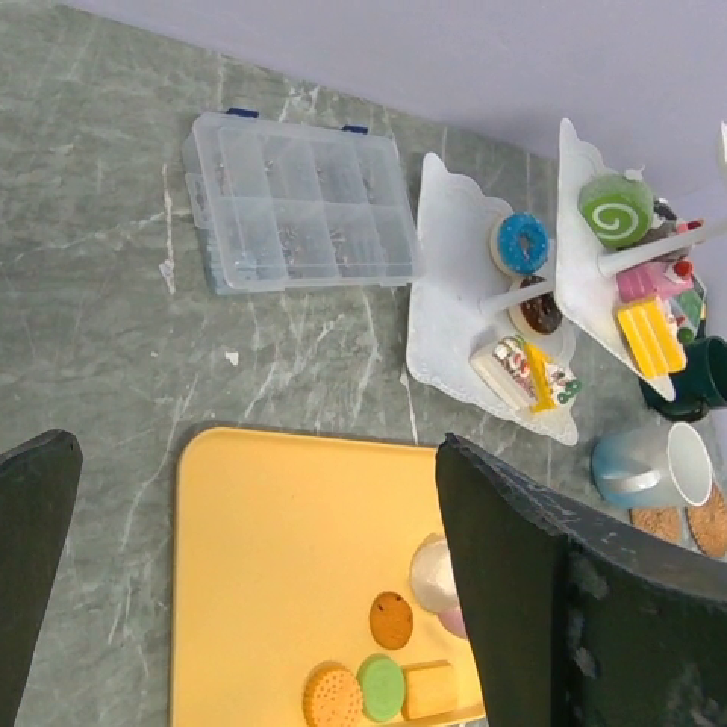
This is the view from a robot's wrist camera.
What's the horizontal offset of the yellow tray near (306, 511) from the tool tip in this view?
right by 2.5 centimeters
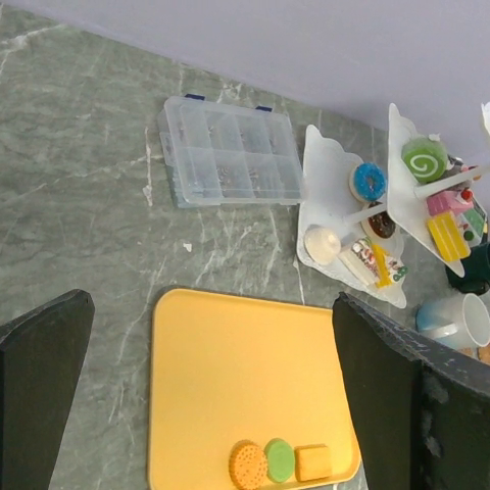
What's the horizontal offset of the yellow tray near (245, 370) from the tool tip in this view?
right by 2.6 centimeters
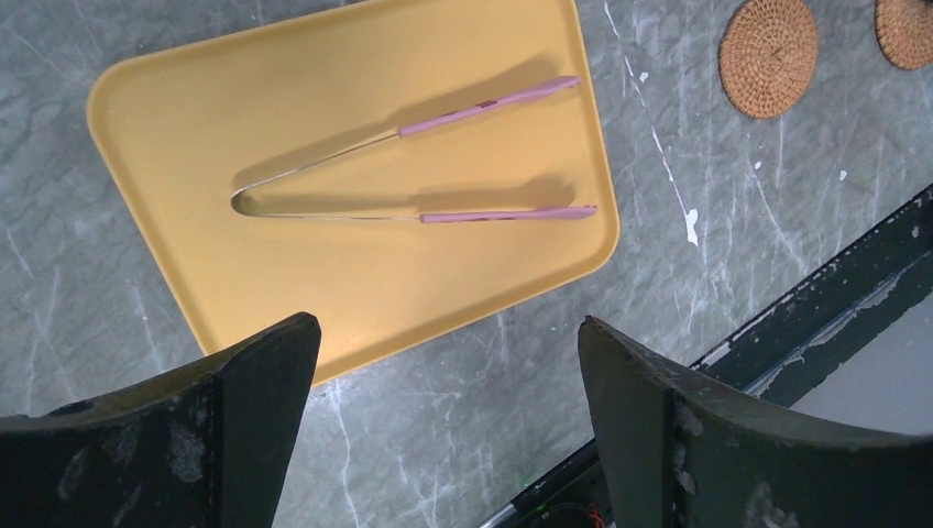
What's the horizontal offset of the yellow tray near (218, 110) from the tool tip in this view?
left by 14.4 centimeters
